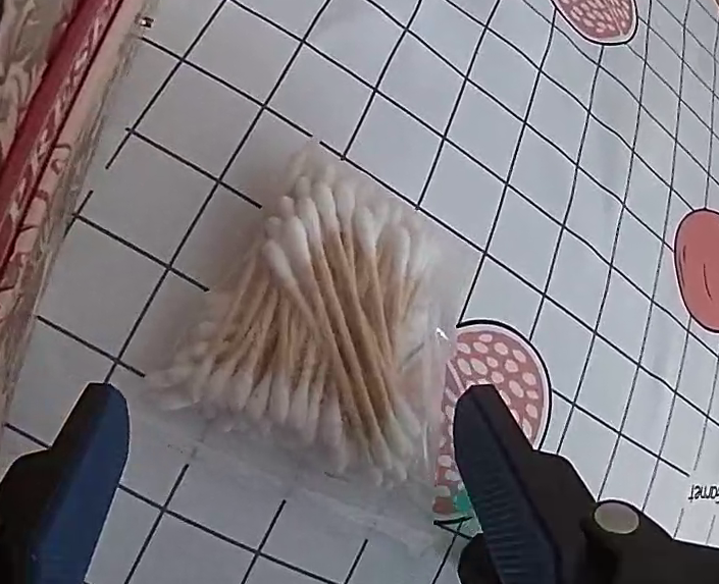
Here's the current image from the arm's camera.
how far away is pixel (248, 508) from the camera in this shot Close to 0.167 metres.
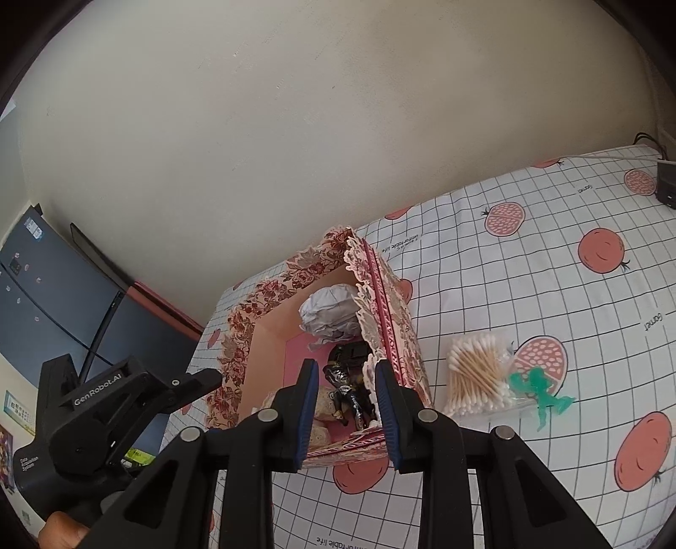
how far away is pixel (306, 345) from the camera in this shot Close to 0.416 metres.
